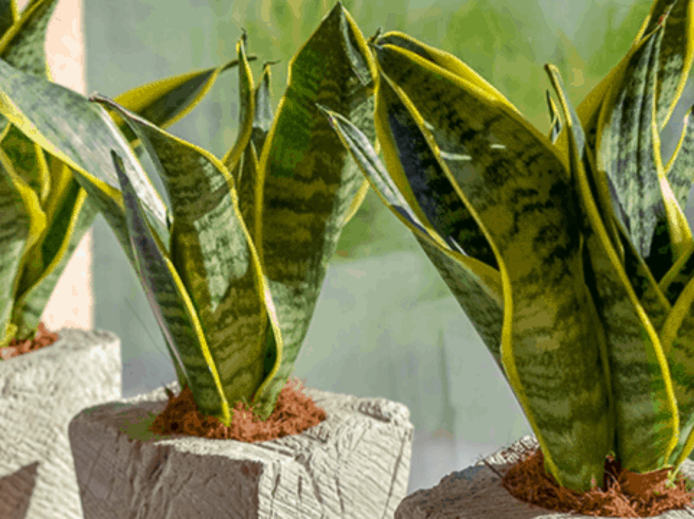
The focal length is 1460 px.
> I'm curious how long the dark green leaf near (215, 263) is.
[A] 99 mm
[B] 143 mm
[B] 143 mm
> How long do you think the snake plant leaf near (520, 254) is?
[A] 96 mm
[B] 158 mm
[B] 158 mm
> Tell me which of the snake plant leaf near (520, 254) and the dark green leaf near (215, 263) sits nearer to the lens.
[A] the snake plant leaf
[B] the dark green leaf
[A] the snake plant leaf
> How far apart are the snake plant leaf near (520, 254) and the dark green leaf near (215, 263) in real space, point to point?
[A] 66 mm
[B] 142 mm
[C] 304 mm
[B] 142 mm
